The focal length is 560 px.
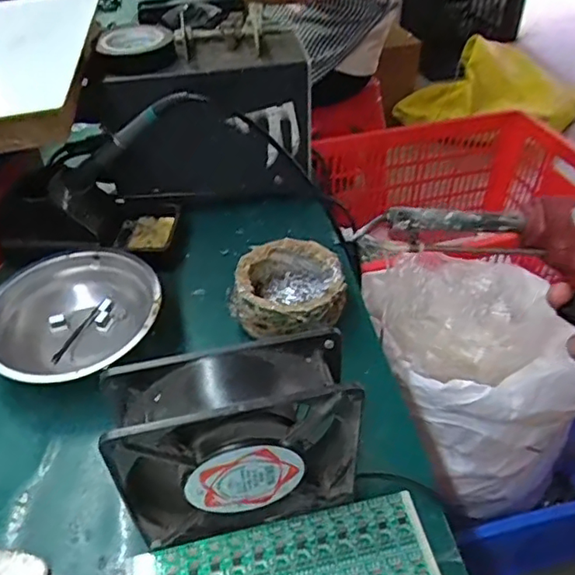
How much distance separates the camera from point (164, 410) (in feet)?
0.87

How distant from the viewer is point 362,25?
1.09 metres

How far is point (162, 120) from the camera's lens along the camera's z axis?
499 millimetres

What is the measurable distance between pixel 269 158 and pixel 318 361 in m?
0.30

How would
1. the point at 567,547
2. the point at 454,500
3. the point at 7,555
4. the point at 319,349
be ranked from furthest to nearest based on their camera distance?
the point at 567,547 → the point at 454,500 → the point at 7,555 → the point at 319,349

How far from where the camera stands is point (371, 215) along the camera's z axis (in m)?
1.57

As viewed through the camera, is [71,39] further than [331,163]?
No

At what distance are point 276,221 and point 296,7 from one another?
730 millimetres

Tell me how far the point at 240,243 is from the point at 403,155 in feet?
3.31

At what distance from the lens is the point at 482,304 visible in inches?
35.31

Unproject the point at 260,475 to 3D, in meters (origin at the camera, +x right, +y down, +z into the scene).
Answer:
(-0.014, 0.095, 0.286)

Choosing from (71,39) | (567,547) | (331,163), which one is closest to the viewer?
(71,39)

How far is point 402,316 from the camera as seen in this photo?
85.5 cm

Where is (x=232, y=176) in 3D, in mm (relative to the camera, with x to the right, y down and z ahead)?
(-53, -107, 541)

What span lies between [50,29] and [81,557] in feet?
1.29

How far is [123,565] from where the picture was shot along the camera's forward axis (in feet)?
1.02

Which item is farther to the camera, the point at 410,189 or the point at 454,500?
the point at 410,189

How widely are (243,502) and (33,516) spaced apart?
135 millimetres

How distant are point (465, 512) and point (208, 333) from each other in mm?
631

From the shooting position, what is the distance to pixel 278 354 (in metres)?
0.28

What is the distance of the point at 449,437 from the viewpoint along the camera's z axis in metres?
0.77

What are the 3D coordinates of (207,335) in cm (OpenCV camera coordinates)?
(-6.2, 3.7, 43.7)

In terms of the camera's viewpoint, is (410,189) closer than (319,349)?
No
